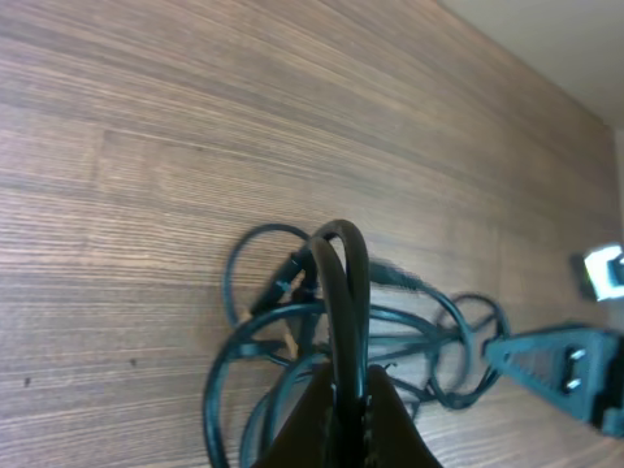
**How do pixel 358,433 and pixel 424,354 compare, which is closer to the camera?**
pixel 358,433

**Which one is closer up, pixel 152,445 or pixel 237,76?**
pixel 152,445

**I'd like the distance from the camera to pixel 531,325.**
about 0.574 meters

